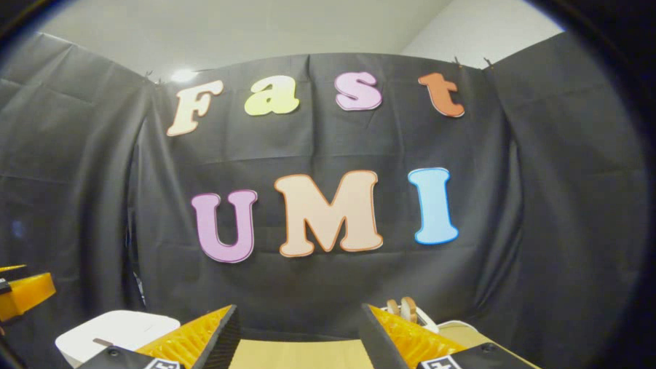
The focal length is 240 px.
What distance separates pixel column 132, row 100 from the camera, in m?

0.736

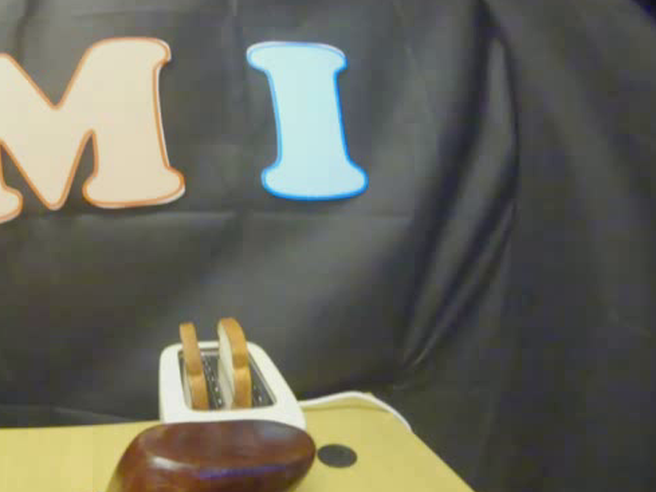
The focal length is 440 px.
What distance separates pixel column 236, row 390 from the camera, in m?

0.395

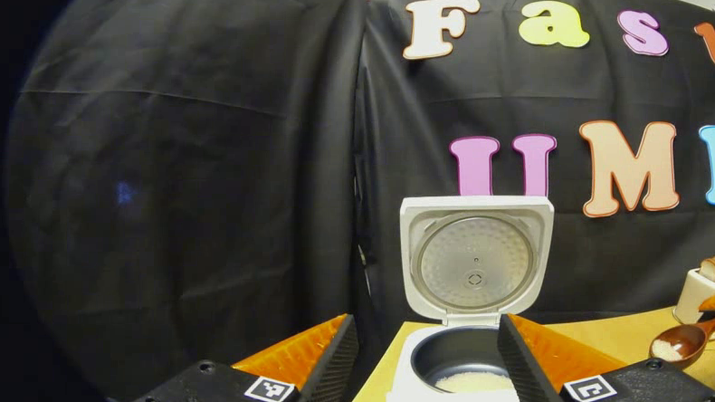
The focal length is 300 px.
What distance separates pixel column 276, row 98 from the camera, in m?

0.631

